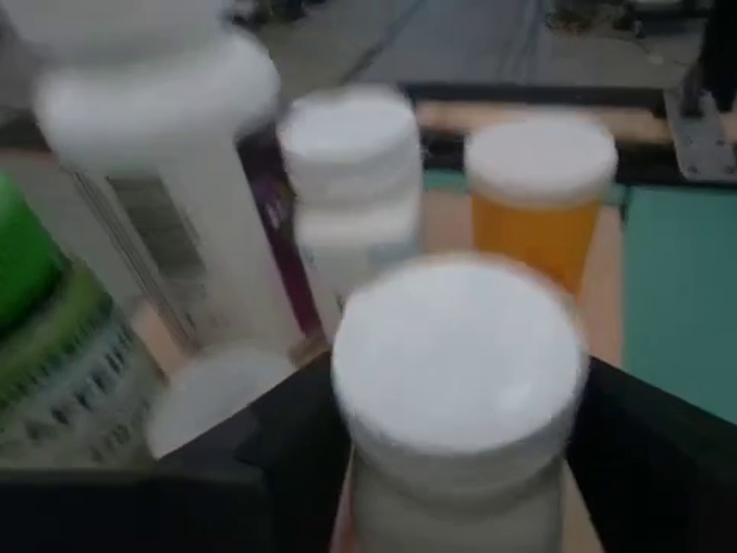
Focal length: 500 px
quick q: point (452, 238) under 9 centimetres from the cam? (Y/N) N
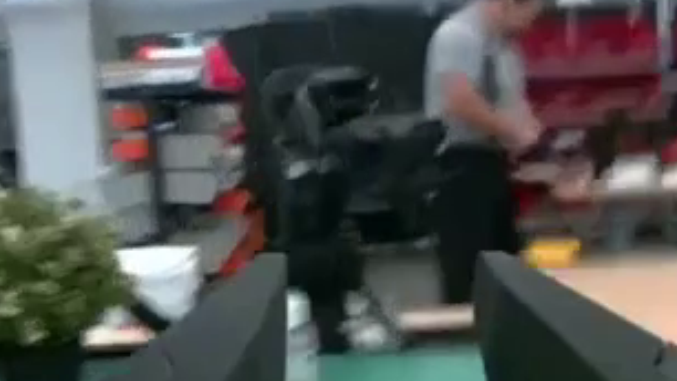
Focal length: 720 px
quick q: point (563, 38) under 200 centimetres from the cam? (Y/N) N
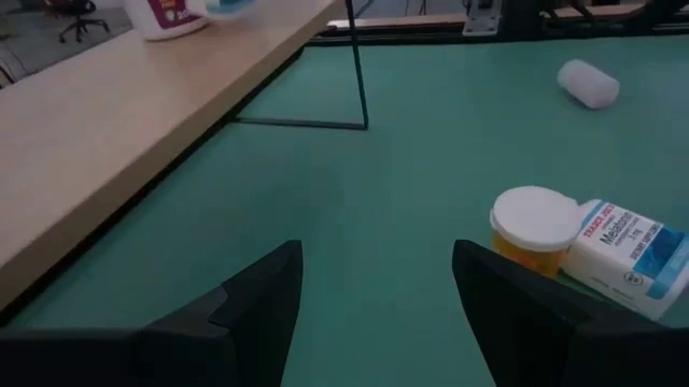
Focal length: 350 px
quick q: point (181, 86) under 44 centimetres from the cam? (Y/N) Y
